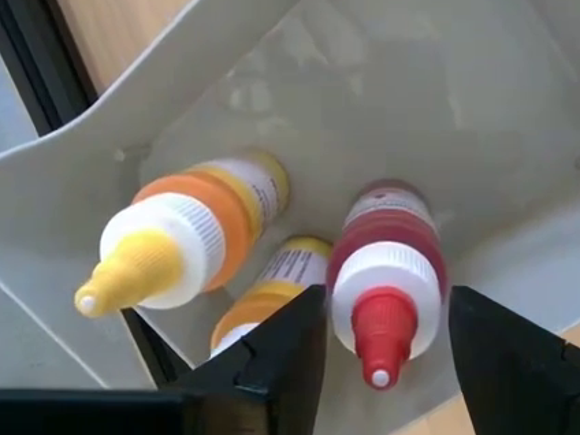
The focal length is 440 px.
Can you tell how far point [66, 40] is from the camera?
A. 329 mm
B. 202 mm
B. 202 mm
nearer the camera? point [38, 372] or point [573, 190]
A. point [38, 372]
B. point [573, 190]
B. point [573, 190]
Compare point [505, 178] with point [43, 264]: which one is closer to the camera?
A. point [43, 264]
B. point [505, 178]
A. point [43, 264]
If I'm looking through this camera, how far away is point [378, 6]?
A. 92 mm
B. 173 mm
B. 173 mm
